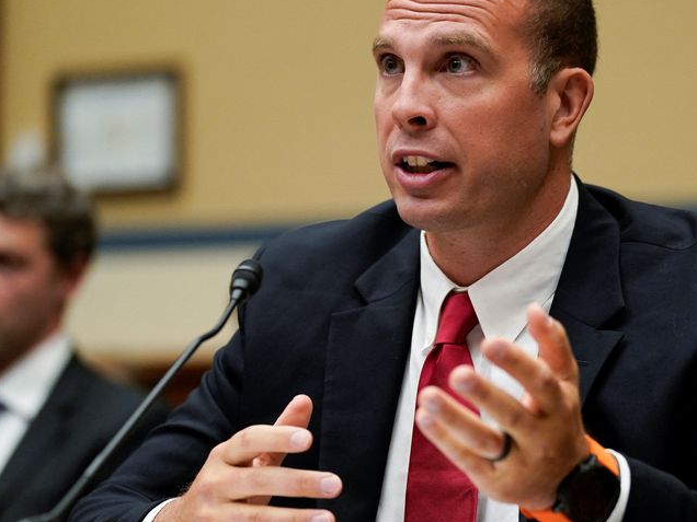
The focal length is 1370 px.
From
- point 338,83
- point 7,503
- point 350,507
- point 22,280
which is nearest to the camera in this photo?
point 350,507

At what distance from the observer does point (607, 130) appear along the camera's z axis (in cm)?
423

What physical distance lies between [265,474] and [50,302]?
7.33 feet

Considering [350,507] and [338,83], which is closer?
[350,507]

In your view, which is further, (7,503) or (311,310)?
(7,503)

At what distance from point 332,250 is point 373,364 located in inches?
10.6

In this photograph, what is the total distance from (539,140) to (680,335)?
370 millimetres

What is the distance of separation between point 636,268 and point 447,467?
40cm

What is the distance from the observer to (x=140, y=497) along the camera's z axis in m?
2.03

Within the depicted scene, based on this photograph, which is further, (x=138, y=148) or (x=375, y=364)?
(x=138, y=148)

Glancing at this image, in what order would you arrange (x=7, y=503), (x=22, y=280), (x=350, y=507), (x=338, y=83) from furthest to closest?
1. (x=338, y=83)
2. (x=22, y=280)
3. (x=7, y=503)
4. (x=350, y=507)

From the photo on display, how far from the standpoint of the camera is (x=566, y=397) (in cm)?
142

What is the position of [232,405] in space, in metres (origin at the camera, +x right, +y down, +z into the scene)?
(-0.18, 0.22, 2.12)

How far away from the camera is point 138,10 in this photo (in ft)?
16.7

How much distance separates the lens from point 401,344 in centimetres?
204

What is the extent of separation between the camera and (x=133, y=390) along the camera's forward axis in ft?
11.1

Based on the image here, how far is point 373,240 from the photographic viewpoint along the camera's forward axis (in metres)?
2.23

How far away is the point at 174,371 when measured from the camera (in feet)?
6.68

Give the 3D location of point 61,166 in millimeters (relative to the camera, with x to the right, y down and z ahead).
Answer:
(-1053, -346, 5075)

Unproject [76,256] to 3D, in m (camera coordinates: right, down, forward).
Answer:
(-0.76, -0.01, 3.85)

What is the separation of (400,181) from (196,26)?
317 cm

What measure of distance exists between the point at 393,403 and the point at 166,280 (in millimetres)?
3061

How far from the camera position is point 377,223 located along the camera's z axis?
226 centimetres
